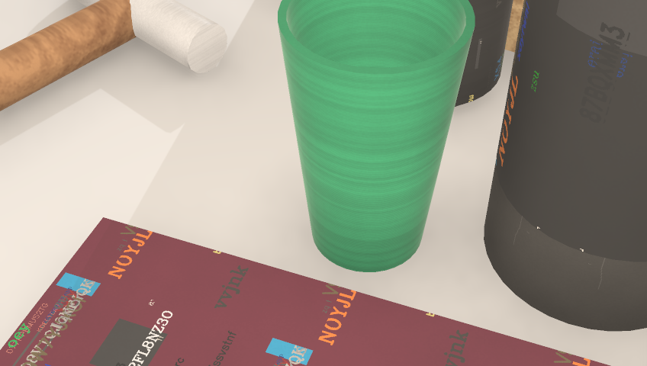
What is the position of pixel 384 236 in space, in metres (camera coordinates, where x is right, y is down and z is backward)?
(0.023, 0.021, -0.333)

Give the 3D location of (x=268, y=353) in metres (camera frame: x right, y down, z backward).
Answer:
(-0.019, 0.060, -0.307)

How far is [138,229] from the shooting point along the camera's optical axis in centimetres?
35.0

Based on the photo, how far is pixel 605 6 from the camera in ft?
0.801

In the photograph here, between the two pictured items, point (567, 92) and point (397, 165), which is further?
point (397, 165)

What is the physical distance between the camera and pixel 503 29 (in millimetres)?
404

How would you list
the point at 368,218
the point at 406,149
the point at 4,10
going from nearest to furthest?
the point at 406,149 → the point at 368,218 → the point at 4,10

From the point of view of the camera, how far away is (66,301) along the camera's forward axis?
0.324 metres

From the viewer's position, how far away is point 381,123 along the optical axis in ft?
0.939

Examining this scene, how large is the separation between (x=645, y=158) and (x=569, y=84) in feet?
0.108

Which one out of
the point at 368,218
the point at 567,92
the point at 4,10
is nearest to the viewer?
the point at 567,92

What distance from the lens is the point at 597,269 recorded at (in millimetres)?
307

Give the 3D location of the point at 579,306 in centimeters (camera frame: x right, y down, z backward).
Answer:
(9.5, 4.6, -32.3)

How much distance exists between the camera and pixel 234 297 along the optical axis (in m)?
0.325

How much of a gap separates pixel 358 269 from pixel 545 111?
10.5 centimetres

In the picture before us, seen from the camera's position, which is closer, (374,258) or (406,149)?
(406,149)

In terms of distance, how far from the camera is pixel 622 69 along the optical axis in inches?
9.92

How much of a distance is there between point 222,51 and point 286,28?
16.7 cm

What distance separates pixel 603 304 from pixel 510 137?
71mm

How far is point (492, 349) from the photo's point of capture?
1.009 ft

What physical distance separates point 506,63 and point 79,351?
0.259 meters

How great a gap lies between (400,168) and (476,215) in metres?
0.080
